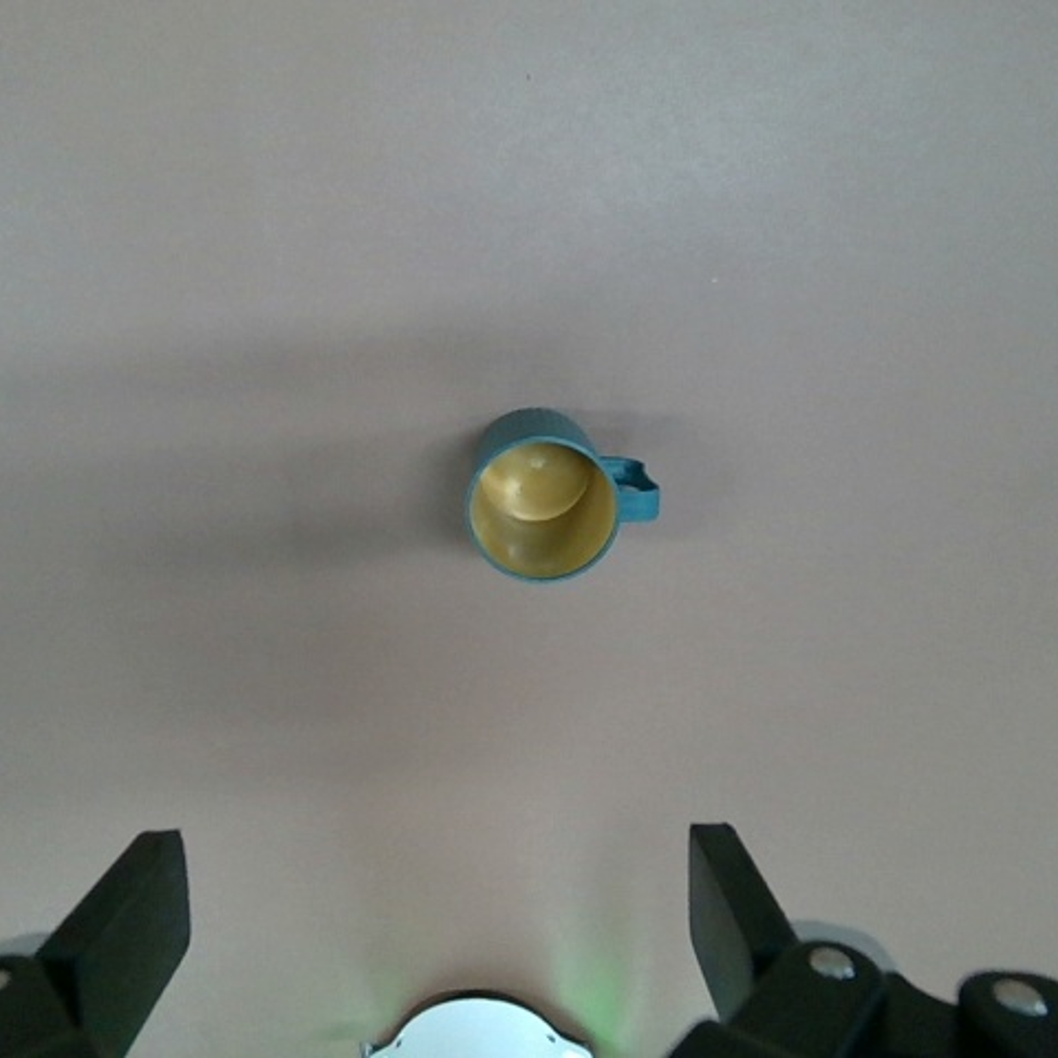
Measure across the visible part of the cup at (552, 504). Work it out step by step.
Real size ≈ 8.7 cm
Edges: (477, 457), (611, 542)
Size in the image = √((611 - 477)² + (542 - 457)²) = 159 px
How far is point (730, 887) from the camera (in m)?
0.125
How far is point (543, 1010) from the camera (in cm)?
68.9
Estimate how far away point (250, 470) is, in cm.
54.2
